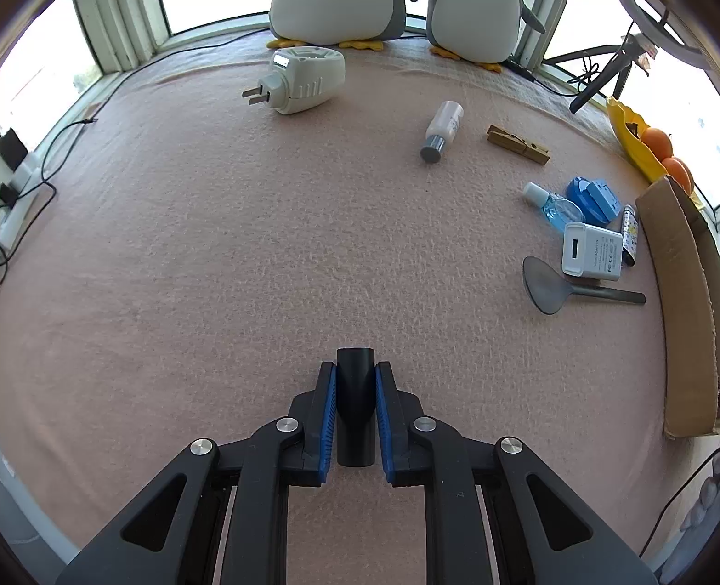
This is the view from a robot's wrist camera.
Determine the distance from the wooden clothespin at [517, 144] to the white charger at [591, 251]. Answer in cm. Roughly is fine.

11 cm

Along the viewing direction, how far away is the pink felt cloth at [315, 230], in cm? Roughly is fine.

15 cm

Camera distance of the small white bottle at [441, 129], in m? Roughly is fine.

0.17 m

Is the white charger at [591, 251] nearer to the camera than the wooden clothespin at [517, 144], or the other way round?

the white charger

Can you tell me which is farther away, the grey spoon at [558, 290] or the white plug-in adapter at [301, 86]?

the white plug-in adapter

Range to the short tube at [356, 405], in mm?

108 mm

